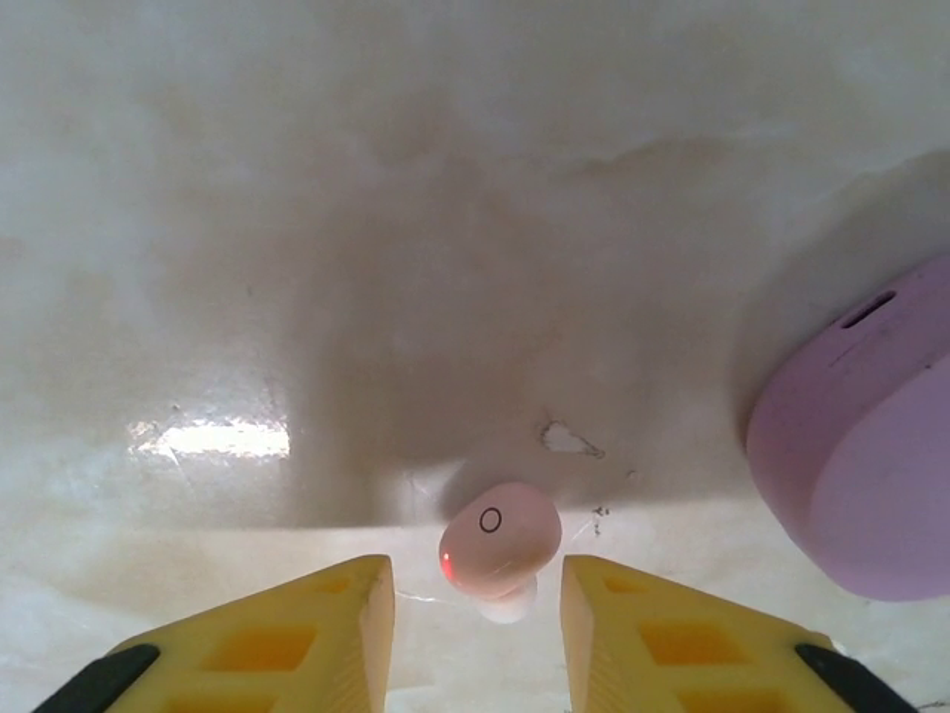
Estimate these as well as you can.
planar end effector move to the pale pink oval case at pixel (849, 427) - Right by 1.9 in, then up by 1.2 in
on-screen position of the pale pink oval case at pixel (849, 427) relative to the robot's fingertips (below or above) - Above
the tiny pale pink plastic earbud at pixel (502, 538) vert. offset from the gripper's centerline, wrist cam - Up by 0.2 in
